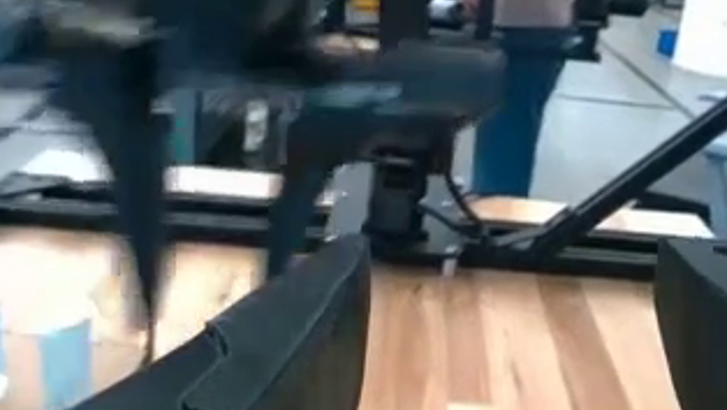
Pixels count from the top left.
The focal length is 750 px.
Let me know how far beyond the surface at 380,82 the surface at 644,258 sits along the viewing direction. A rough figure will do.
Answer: Roughly 17 in
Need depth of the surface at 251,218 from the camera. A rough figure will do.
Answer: Roughly 29 in
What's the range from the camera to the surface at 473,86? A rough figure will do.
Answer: Roughly 10 in
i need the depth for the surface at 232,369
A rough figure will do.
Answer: Roughly 3 in
